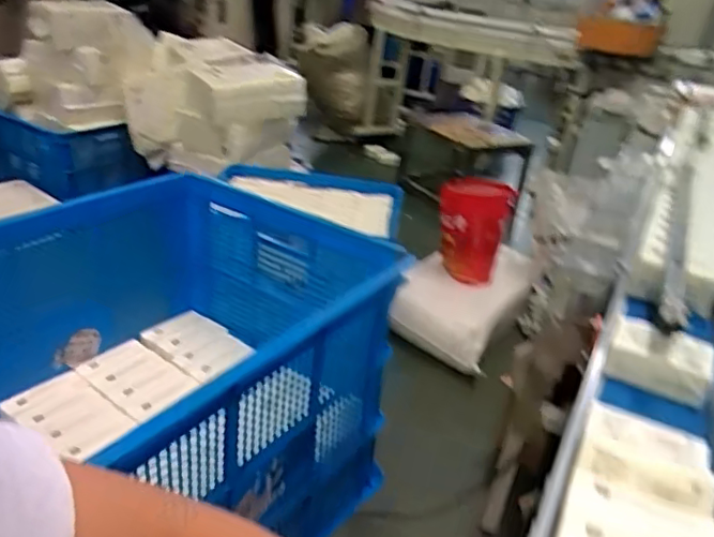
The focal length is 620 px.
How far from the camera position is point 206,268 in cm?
129.9

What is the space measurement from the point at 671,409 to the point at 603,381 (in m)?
0.106

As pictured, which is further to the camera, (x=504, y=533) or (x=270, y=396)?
(x=504, y=533)

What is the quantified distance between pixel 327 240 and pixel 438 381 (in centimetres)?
147.2

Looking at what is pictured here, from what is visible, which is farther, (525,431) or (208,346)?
(525,431)

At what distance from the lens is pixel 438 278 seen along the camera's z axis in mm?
2870

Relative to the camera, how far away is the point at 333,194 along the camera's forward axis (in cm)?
281.1

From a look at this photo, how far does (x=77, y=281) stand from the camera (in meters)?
1.232

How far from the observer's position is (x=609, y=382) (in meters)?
0.965

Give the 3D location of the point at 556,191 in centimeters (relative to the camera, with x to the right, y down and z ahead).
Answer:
(83.3, -32.2, 261.4)

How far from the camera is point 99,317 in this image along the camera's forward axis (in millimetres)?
1268

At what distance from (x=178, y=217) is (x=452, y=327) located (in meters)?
1.599

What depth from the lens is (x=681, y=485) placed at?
0.660m

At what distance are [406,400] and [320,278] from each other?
4.219ft

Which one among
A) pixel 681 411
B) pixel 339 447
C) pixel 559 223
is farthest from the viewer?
pixel 559 223

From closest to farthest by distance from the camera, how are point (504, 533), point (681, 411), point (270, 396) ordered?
point (270, 396) → point (681, 411) → point (504, 533)

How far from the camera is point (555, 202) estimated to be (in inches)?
102.93

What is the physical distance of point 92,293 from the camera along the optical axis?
1252mm

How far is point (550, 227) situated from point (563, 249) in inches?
4.19

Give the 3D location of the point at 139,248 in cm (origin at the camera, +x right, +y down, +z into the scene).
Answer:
(-45.1, -4.2, 127.2)

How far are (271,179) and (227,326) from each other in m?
1.590

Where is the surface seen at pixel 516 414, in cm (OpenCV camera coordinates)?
(38.7, 35.4, 149.5)
